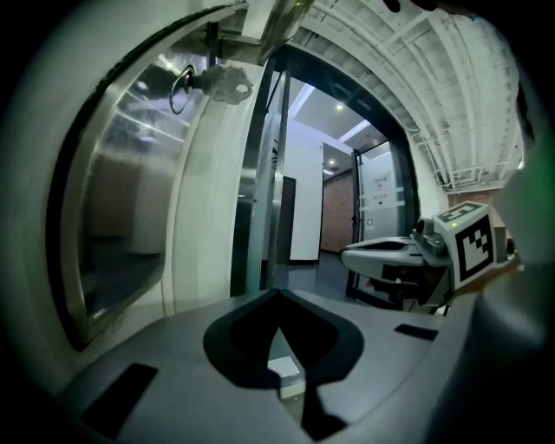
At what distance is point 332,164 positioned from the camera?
4492 mm

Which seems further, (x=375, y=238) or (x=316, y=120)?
(x=316, y=120)

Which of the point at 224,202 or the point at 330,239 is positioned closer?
the point at 224,202

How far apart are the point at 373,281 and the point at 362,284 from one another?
197.3cm

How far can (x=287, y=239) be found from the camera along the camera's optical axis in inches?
133.11

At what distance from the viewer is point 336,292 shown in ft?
5.922

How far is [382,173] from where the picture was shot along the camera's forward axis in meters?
1.396

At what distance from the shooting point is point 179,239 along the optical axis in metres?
0.090

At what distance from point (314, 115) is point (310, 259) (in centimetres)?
437.0

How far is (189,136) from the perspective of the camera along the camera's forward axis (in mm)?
86

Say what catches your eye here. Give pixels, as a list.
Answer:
- key (220, 85)

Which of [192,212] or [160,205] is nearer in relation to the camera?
[160,205]

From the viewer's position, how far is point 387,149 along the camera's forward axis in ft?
4.311

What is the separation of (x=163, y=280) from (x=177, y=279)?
1.2cm

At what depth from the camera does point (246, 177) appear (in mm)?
407

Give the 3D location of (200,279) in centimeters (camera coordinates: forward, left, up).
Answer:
(10.5, 6.9, -5.2)

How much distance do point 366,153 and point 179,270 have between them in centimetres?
240.6

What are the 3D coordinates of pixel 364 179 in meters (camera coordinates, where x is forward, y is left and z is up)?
(1.677, -1.311, 0.637)
